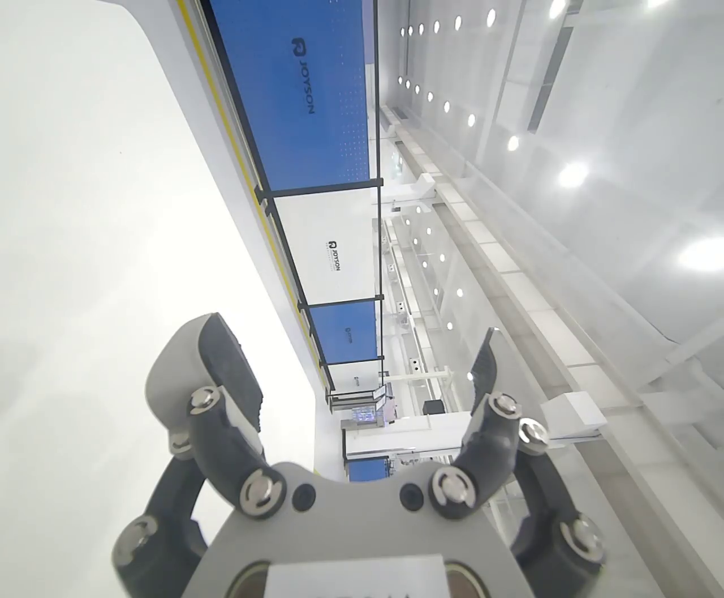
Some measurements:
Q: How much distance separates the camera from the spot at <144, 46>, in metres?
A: 0.28 meters
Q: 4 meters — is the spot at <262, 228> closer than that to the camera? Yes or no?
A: yes
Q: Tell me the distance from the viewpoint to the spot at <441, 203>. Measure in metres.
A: 5.77 meters
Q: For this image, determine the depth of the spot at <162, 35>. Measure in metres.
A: 1.14 meters
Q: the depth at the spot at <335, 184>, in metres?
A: 2.25 meters
